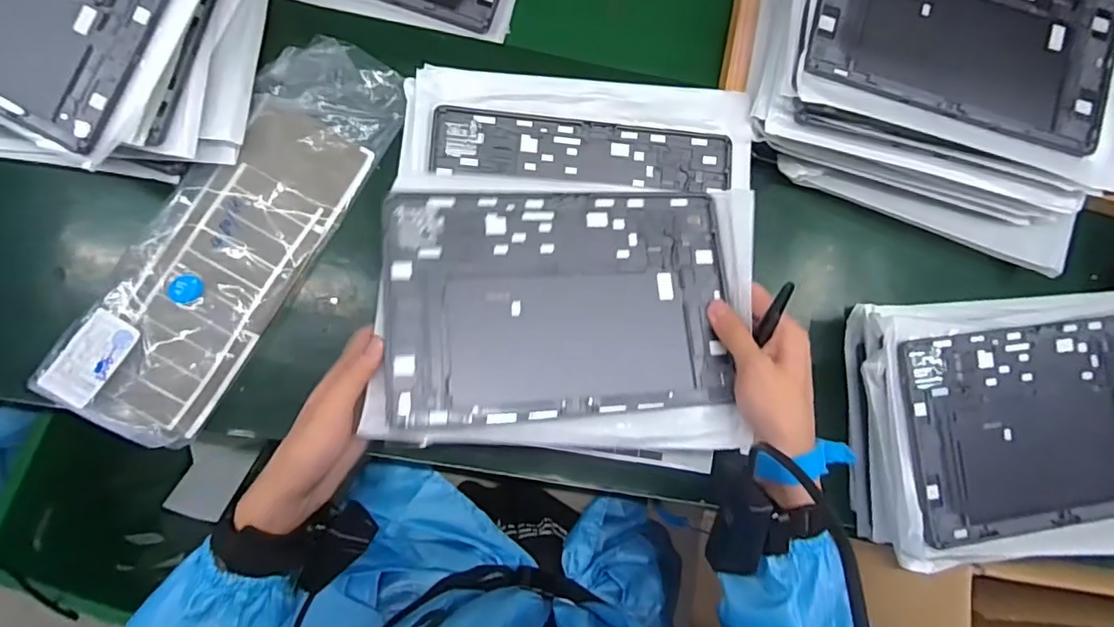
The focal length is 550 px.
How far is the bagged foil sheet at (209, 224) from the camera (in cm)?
46.4
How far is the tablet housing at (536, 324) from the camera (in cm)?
40.2
